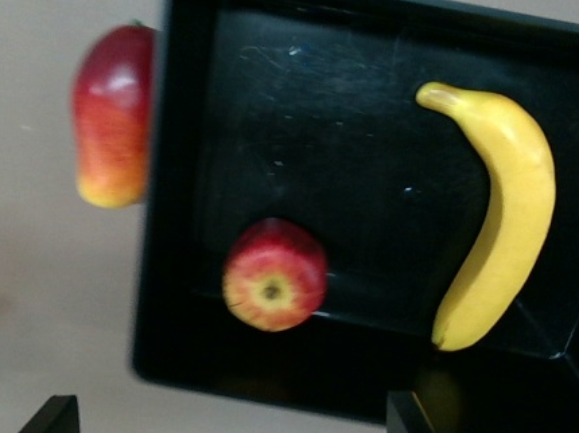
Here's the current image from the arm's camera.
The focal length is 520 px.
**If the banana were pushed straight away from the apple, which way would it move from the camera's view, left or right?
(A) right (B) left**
(A) right

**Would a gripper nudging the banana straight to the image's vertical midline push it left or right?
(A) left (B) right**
(A) left

